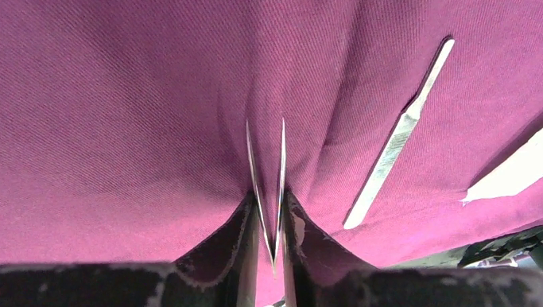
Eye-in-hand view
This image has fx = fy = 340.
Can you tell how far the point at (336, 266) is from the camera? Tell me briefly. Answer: The distance between the lens and the point at (336, 266) is 7.4 cm.
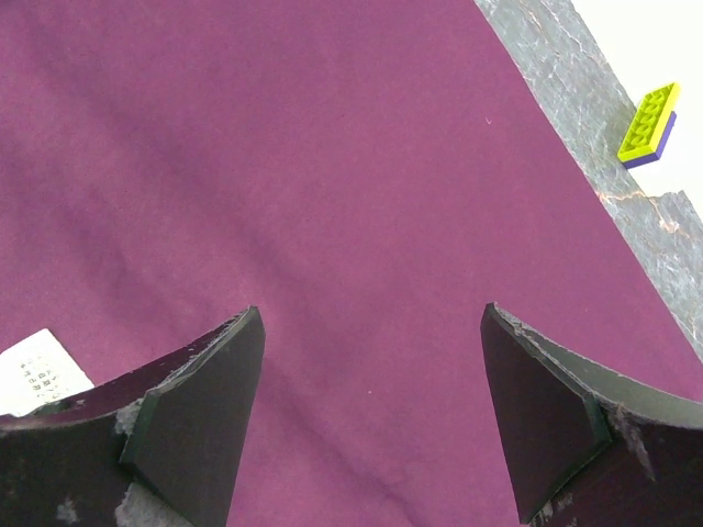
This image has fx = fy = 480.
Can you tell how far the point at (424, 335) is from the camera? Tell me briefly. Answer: The distance between the lens and the point at (424, 335) is 30.1 cm.
